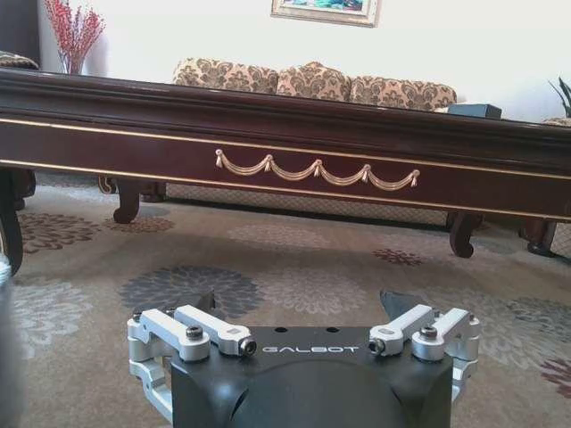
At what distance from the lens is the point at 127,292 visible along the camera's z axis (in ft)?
2.92

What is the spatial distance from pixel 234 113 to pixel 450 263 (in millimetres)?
1119

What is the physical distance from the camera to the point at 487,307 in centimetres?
101.5

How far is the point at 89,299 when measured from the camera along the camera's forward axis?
83.3cm

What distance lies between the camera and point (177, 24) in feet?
8.67

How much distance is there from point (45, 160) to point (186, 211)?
109.7 cm

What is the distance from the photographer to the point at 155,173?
2.553ft

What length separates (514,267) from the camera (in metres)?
1.44

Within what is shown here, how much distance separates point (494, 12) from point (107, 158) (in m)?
3.00

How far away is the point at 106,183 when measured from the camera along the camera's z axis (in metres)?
2.10

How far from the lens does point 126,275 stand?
3.240 ft

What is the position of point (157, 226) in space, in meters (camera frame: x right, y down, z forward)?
(-0.542, 0.044, 1.529)

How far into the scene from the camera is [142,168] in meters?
0.77

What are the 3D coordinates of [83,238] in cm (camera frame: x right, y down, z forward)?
(-71.9, 8.2, 126.2)

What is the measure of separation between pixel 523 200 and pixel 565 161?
0.11m

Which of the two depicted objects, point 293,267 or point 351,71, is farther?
point 351,71

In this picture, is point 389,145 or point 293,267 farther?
point 293,267

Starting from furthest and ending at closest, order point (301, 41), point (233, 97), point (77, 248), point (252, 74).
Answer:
point (301, 41) > point (252, 74) > point (77, 248) > point (233, 97)

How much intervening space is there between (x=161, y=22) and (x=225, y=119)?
2422mm

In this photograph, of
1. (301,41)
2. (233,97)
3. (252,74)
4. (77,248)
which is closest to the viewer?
(233,97)

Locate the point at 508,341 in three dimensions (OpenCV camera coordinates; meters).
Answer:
(0.542, 0.302, 0.825)

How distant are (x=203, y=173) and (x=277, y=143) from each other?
177 mm

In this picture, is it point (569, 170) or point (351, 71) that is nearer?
point (569, 170)
